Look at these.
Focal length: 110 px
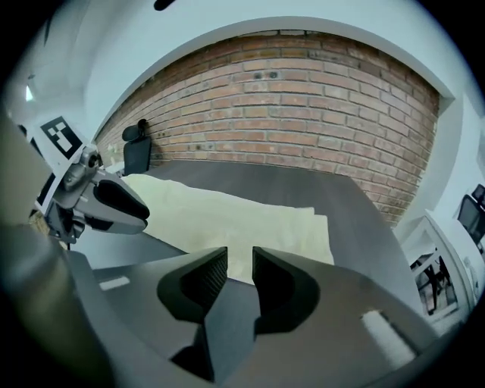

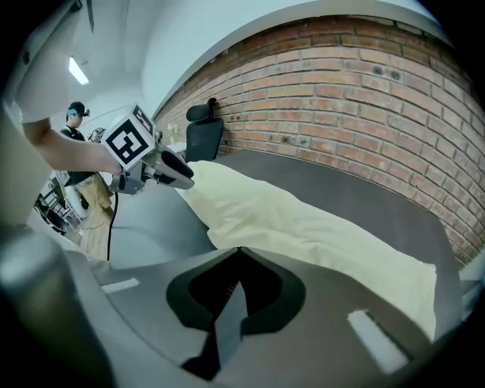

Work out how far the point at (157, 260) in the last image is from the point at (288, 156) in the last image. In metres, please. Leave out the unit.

0.664

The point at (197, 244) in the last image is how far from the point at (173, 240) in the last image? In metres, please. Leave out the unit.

0.059

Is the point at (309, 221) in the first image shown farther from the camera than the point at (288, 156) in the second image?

no

